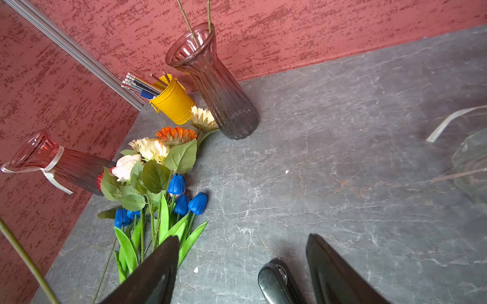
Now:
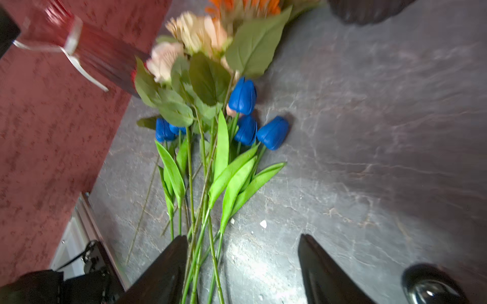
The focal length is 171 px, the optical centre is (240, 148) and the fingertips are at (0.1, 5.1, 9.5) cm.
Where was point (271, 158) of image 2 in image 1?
[199, 220]
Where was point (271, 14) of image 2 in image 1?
[190, 139]
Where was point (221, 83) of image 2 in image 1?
[164, 177]
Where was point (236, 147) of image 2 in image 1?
[175, 218]
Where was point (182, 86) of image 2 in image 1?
[138, 182]
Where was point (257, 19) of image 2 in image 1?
[181, 143]
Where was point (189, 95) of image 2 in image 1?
[143, 187]
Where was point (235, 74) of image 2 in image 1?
[173, 171]
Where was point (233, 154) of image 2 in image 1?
[173, 223]
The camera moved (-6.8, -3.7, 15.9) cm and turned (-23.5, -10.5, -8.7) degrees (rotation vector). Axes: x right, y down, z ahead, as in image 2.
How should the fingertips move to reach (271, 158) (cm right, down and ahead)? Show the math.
In image 1: (199, 220)
Lens distortion: small
With the camera's turn undone = (199, 220) rotated by (23.5, 10.5, 8.7) degrees = (229, 141)
Disparity in x = 229 - 271 = -42 px
Pixels from centre = 229 - 240 = -11 px
Depth = (focal length × move right - pixels from centre × move ahead) / disparity = (171 × (-6.8) - (-11) × 15.9) / (-42) = (-1162.8 - (-174.9)) / (-42) = -987.9 / (-42) = 23.5 cm
Right of the camera ≈ 4.3 cm
Down from the camera ≈ 1.2 cm
Offset = (right, down, depth) - fingertips = (4.3, 1.2, 23.5) - (0.1, 5.1, 9.5) = (4.2, -3.9, 14.0) cm
Would the fingertips close on that exact spot? no
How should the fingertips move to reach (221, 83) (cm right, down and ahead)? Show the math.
In image 1: (164, 177)
Lens distortion: small
With the camera's turn undone = (164, 177) rotated by (23.5, 10.5, 8.7) degrees = (200, 97)
Disparity in x = 200 - 221 = -21 px
Pixels from centre = 200 - 240 = -40 px
Depth = (focal length × move right - pixels from centre × move ahead) / disparity = (171 × (-6.8) - (-40) × 15.9) / (-21) = (-1162.8 - (-636)) / (-21) = -526.8 / (-21) = 25.1 cm
Right of the camera ≈ -2.7 cm
Down from the camera ≈ -8.8 cm
Offset = (right, down, depth) - fingertips = (-2.7, -8.8, 25.1) - (0.1, 5.1, 9.5) = (-2.8, -13.9, 15.6) cm
Would the fingertips close on that exact spot? no
